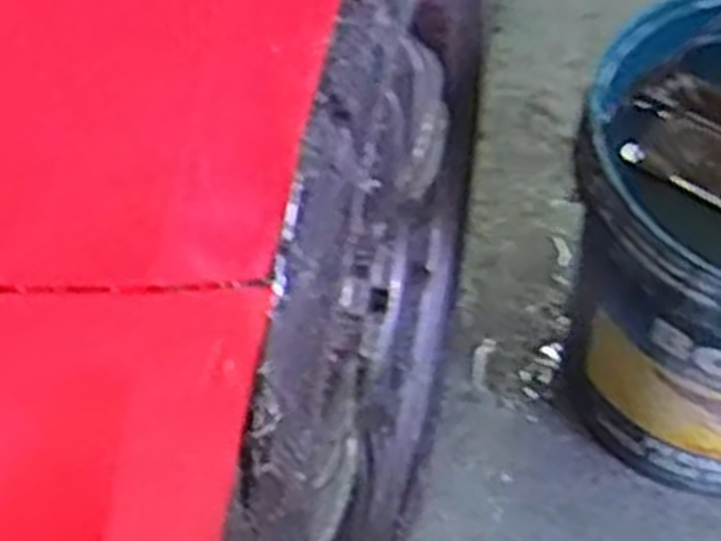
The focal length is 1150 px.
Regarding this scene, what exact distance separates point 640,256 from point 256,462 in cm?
37.2

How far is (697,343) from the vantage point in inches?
30.34

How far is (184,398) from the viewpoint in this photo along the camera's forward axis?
0.507 m

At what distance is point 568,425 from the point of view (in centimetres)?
100.6

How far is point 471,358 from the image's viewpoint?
1.042 metres

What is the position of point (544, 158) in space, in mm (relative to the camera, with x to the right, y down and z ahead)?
(196, -119, 1219)

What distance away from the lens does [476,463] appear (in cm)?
99.3

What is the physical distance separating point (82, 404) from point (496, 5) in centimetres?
93.7

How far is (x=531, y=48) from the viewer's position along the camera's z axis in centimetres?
133.2

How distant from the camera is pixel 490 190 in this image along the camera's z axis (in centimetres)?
118.1

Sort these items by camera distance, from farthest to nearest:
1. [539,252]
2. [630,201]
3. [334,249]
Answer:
[539,252] > [630,201] > [334,249]

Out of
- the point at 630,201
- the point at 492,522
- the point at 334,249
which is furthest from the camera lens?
the point at 492,522

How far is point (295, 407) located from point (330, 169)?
9.8 cm

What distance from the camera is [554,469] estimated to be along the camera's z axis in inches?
38.78

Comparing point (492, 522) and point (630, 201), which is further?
point (492, 522)

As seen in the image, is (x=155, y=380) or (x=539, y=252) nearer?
(x=155, y=380)

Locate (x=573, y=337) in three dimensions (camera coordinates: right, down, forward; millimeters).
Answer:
(200, 63, 1062)

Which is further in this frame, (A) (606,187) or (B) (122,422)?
(A) (606,187)

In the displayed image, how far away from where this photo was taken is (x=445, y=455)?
0.996 m

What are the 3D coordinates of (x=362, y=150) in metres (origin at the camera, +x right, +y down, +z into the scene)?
(0.002, -0.052, 0.508)

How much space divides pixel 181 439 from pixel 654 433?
503 millimetres

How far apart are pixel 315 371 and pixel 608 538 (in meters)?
0.542

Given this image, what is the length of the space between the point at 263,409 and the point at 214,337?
0.175ft
